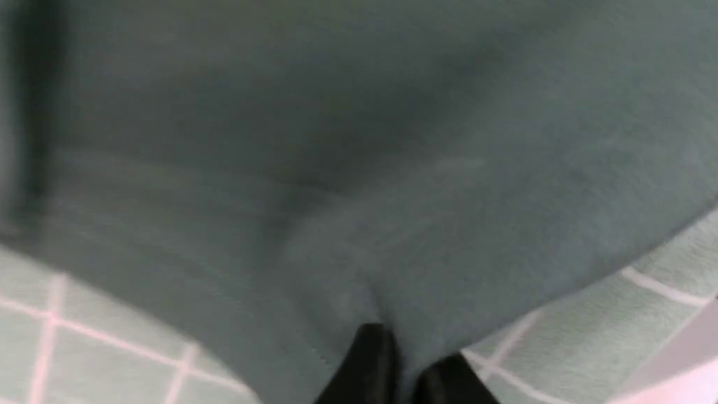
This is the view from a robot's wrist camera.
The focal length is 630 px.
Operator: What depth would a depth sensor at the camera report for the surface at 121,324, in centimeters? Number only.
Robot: 18.8
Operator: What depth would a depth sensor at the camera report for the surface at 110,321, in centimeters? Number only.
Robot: 18.7
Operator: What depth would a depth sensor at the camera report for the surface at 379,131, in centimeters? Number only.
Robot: 14.1
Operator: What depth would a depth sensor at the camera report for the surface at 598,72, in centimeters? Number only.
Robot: 12.9
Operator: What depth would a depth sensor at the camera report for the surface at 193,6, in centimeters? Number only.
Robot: 12.9
